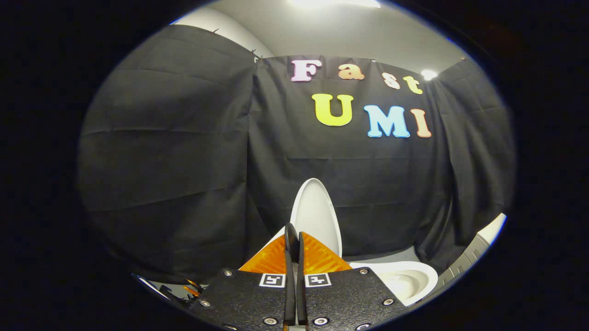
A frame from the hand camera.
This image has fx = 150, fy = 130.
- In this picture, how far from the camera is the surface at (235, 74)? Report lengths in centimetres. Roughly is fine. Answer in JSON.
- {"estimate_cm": 85}
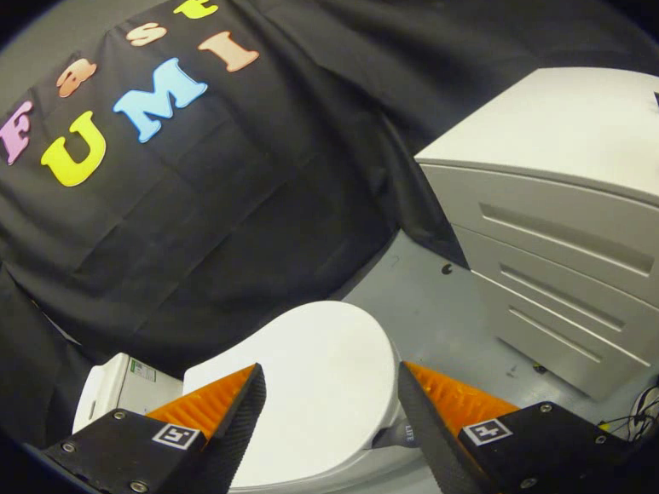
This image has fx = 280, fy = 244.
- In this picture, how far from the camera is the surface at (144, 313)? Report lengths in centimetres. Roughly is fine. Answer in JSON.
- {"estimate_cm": 93}
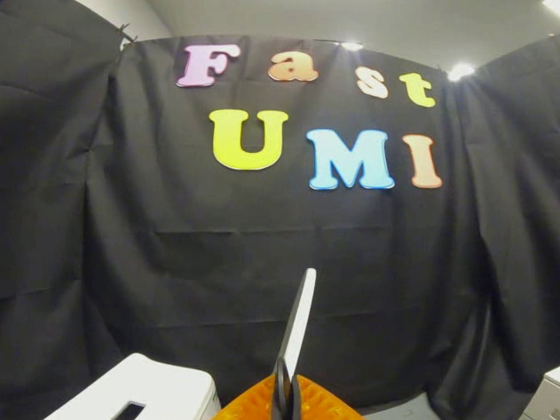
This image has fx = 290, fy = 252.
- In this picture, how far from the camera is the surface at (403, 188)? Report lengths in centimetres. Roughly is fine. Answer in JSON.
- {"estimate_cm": 120}
